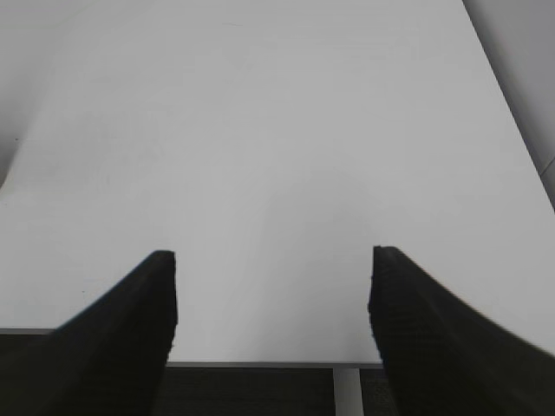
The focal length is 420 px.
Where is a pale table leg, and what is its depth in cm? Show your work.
Pixel: (347, 389)
Edges: (333, 392), (360, 391)
Apparent size = √((360 − 333)² + (392 − 391)²) = 27 px
True size ≈ 6.3 cm
Depth = focal length × true size / apparent size = 420 × 6.3 / 27 = 98.0 cm
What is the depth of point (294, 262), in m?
0.383
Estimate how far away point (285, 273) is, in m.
0.376
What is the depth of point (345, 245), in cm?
39.2
